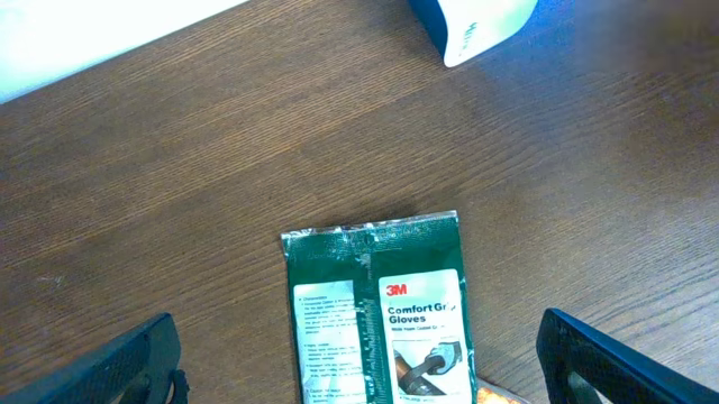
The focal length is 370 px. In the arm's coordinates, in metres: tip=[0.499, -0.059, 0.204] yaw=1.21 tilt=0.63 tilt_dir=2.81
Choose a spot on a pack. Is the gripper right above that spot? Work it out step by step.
Pack: at (382, 309)
Where the gripper would land: (363, 288)
Offset right in the picture ≈ 0.014 m
Offset up in the picture ≈ -0.015 m
Picture right, in the arm's axes = (cos(yaw), sin(yaw)) = (cos(1.21), sin(1.21)) = (0.353, 0.936)
Picture up, in the arm's axes = (-sin(yaw), cos(yaw)) = (-0.936, 0.353)
Move = offset right · picture right + offset up · picture up = 0.014 · (0.353, 0.936) + (-0.015) · (-0.936, 0.353) = (0.019, 0.008) m
Goal = tip + move = (0.499, -0.059) + (0.019, 0.008) = (0.518, -0.051) m
Length of the move = √(0.019² + 0.008²) = 0.021 m
Lined up (within 0.02 m)? 0.021 ≥ 0.02, so no
